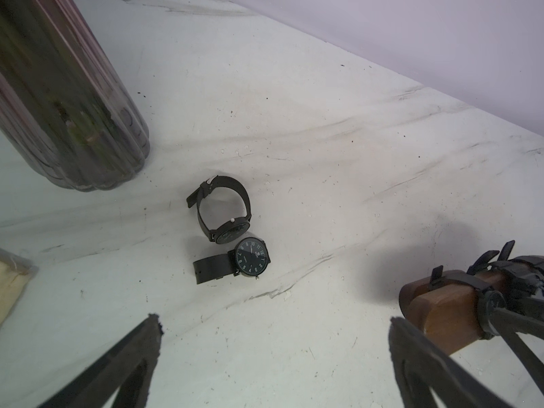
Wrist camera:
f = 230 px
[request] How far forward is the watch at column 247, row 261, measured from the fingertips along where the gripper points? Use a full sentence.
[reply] The forward distance from the fingertips along the gripper's axis to the watch at column 247, row 261 is 13.2 cm.
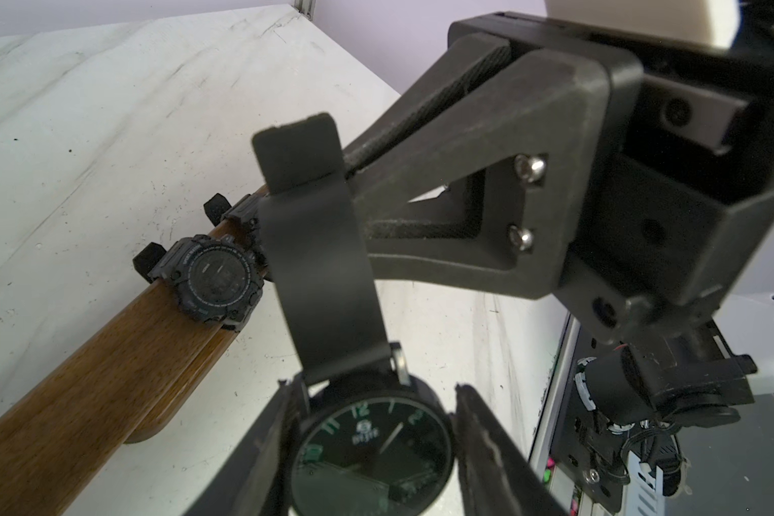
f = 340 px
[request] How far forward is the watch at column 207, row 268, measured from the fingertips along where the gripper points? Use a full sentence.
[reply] The forward distance from the fingertips along the gripper's axis to the watch at column 207, row 268 is 11.9 cm.
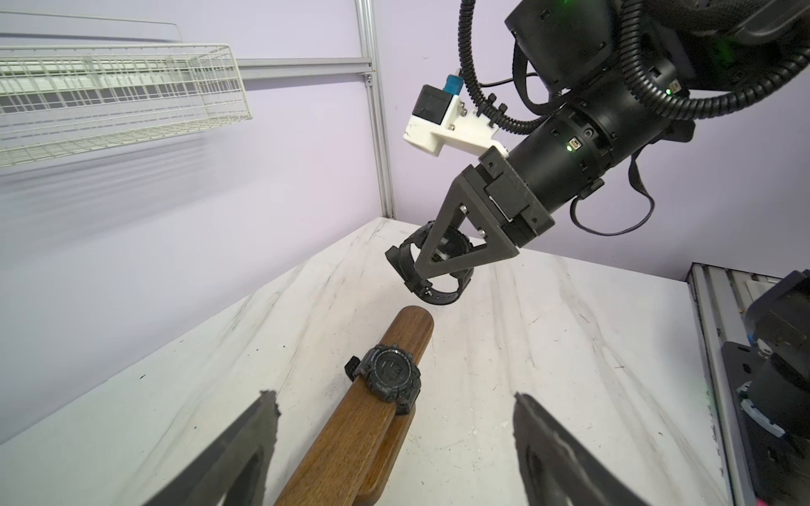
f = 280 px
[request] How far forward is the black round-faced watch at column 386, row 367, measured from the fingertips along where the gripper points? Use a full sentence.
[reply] The forward distance from the fingertips along the gripper's axis to the black round-faced watch at column 386, row 367 is 14.5 cm.
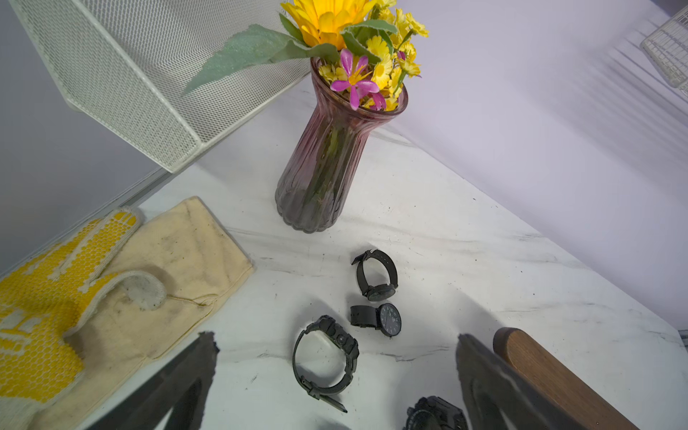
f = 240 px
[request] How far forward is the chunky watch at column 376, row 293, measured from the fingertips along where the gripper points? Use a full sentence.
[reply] The forward distance from the fingertips along the gripper's axis to the chunky watch at column 376, row 293 is 18.6 cm.
